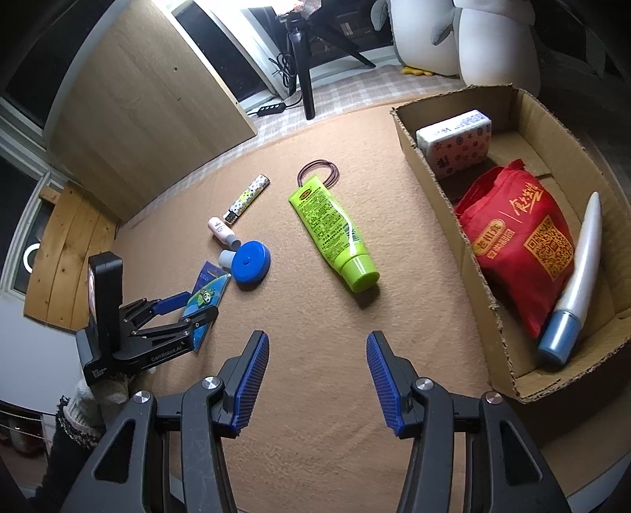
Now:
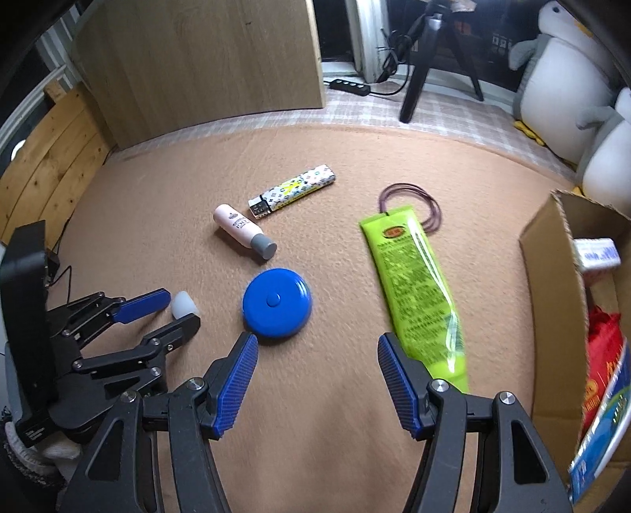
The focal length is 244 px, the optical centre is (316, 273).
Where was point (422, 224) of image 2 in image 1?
[325, 181]
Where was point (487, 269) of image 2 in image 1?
[379, 187]
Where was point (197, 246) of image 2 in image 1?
[202, 256]
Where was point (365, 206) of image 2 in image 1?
[291, 188]
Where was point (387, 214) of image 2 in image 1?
[302, 186]
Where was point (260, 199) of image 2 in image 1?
[229, 212]
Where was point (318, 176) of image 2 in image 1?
[258, 183]
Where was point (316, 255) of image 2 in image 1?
[267, 229]
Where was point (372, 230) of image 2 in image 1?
[294, 199]
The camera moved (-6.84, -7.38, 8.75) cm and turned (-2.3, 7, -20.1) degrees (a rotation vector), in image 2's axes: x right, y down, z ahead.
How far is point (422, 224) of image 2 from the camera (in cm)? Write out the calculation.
In image 1: (325, 181)
Lens distortion: too large to triangulate
Depth by eye ≈ 18.1 cm
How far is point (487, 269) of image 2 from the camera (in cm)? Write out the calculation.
In image 1: (379, 187)
Lens distortion: too large to triangulate
Depth by eye ≈ 15.8 cm
